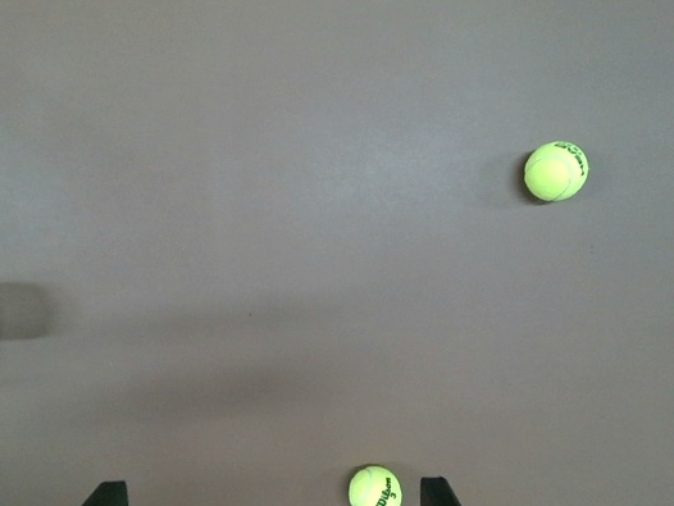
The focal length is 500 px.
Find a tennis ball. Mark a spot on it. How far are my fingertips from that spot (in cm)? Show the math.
Where the fingertips would meet: pixel (275, 486), depth ≈ 16.4 cm
Tennis ball: pixel (556, 169), depth ≈ 55.3 cm
Ahead = object depth - fingertip depth = 55.3 - 16.4 = 38.9 cm
Right of the fingertips ≈ 29.0 cm
Down from the fingertips ≈ -21.2 cm
Distance = √(ahead² + right² + down²) = √(38.9² + 29.0² + (-21.2)²) = 52.9 cm
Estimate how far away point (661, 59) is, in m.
0.581
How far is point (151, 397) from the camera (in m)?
0.671
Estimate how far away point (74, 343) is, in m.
0.662
